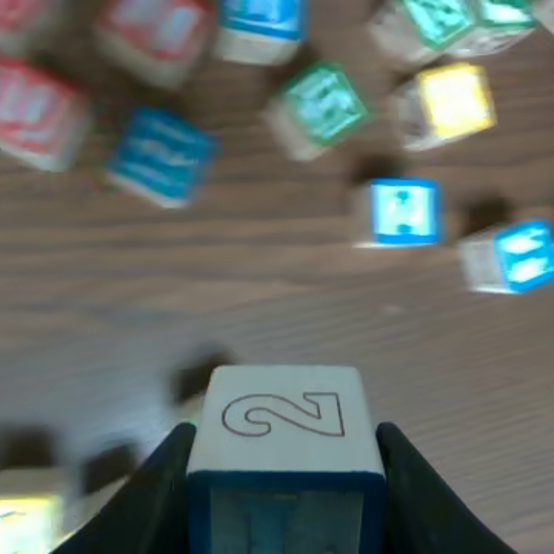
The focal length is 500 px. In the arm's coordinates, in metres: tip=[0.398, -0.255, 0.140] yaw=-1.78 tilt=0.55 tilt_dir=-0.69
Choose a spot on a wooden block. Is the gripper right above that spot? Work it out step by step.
Wooden block: pixel (280, 414)
Spot straight below the gripper: (270, 454)
Offset right in the image ≈ -0.001 m
Offset up in the image ≈ 0.010 m
Image right, in the arm's axes = (cos(yaw), sin(yaw)) = (cos(-1.78), sin(-1.78)) = (-0.208, -0.978)
Image up, in the arm's axes = (-sin(yaw), cos(yaw)) = (0.978, -0.208)
Move = offset right × image right + offset up × image up = -0.001 × (-0.208, -0.978) + 0.010 × (0.978, -0.208) = (0.010, -0.001) m
New position = tip + move = (0.398, -0.255) + (0.010, -0.001) = (0.408, -0.256) m
Distance to move = √(0.010² + (-0.001)²) = 0.010 m
Lined up (within 0.02 m)? 0.010 < 0.02, so yes
